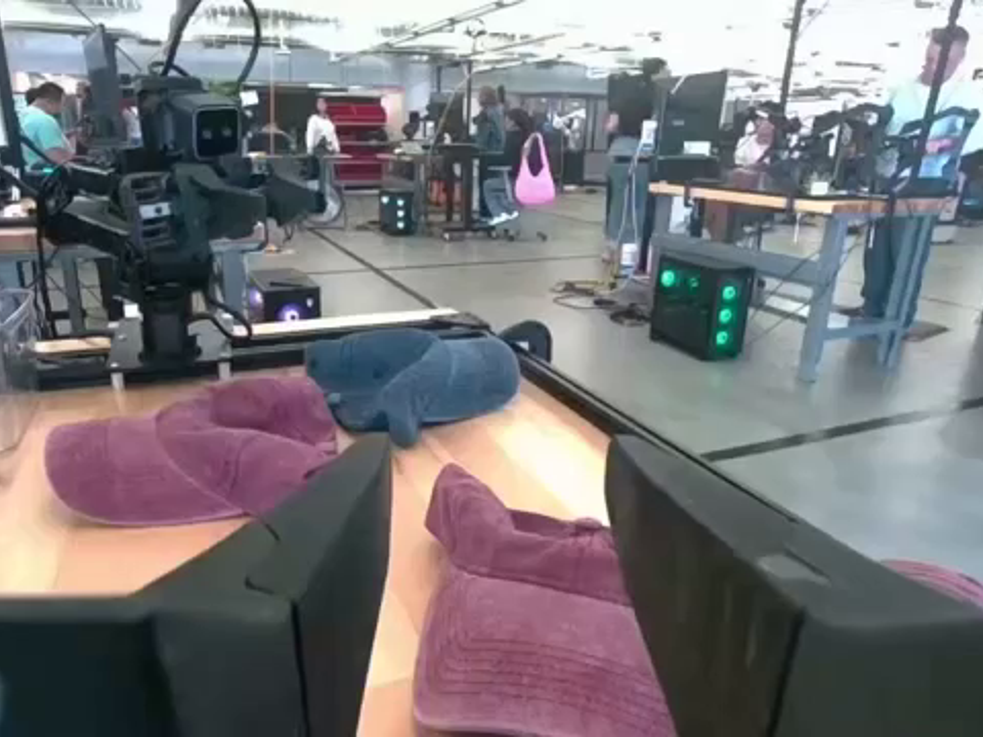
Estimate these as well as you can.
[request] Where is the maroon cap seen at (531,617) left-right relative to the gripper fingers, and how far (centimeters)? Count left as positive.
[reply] -3.2
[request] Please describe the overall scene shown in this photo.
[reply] The photo shows a wooden work table with several fabric items lying on it, viewed between two dark gripper fingers, with a black robot arm mounted at the far edge. Behind it is a large, brightly lit workspace with a grey floor, other workbenches, computer equipment and several people.
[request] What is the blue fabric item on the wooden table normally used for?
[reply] Covering and shading the head
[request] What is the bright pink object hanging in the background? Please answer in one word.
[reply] Bag
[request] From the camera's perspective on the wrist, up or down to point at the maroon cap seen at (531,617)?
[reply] down
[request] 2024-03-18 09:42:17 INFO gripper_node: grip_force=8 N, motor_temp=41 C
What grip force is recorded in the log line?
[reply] 8 N
